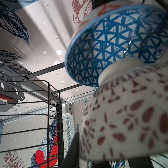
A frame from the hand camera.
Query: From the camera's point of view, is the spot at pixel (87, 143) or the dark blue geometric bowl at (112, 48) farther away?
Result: The dark blue geometric bowl at (112, 48).
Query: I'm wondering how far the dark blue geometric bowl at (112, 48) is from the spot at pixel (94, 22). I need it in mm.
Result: 90 mm.
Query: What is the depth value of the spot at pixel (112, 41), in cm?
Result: 14.3 cm.
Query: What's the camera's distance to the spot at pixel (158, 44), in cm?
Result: 10.4 cm.
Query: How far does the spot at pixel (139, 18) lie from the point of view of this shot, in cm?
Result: 10.2 cm.
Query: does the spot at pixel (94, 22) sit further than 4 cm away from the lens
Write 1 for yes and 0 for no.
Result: 1
